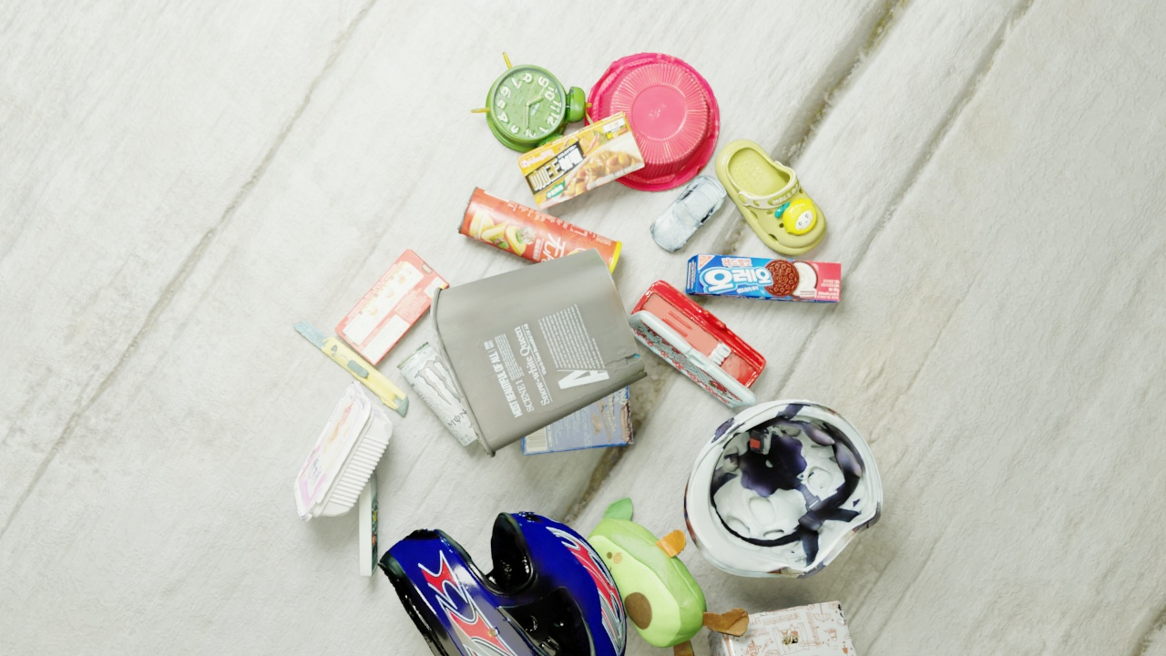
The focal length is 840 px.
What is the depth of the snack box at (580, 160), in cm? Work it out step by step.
Endpoints: (527, 183), (635, 137)
Real size ≈ 15.4 cm
Apparent size = √((635 - 527)² + (183 - 137)²) = 117 px
Depth = focal length · real size / apparent size = 840 · 15.4 / 117 = 110.6 cm
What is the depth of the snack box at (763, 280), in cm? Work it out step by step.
Endpoints: (686, 273), (841, 283)
Real size ≈ 21.6 cm
Apparent size = √((841 - 686)² + (283 - 273)²) = 155 px
Depth = focal length · real size / apparent size = 840 · 21.6 / 155 = 117.1 cm
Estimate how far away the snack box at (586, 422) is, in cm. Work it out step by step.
Endpoints: (522, 452), (629, 400)
Real size ≈ 16.7 cm
Apparent size = √((629 - 522)² + (452 - 400)²) = 119 px
Depth = focal length · real size / apparent size = 840 · 16.7 / 119 = 117.9 cm
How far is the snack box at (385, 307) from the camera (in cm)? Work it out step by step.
Endpoints: (429, 265), (353, 349)
Real size ≈ 15.5 cm
Apparent size = √((429 - 353)² + (349 - 265)²) = 113 px
Depth = focal length · real size / apparent size = 840 · 15.5 / 113 = 115.2 cm
